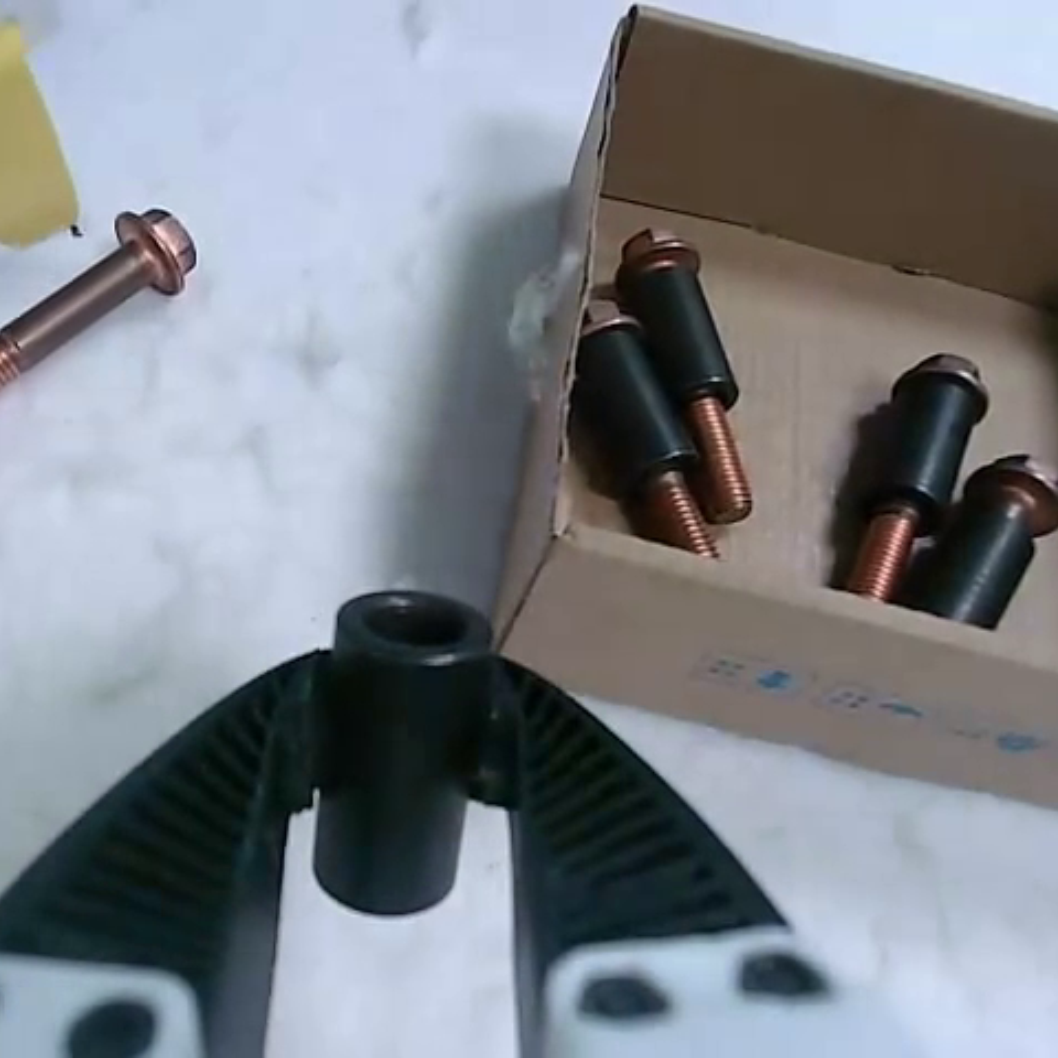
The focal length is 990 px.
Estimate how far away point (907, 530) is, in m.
0.206
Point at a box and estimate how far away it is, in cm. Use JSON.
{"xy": [799, 642], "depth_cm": 15.8}
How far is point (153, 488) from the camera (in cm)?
19.8
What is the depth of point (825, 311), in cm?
24.6
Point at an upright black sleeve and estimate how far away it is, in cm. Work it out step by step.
Location: (397, 759)
Endpoints: (415, 591), (415, 913)
Size in pixels = 913 − 591 = 322 px
Physical size ≈ 4.1 cm
Depth = focal length × physical size ÷ size in pixels = 990 × 4.1 ÷ 322 = 12.6 cm
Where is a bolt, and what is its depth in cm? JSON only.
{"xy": [36, 331], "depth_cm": 20.2}
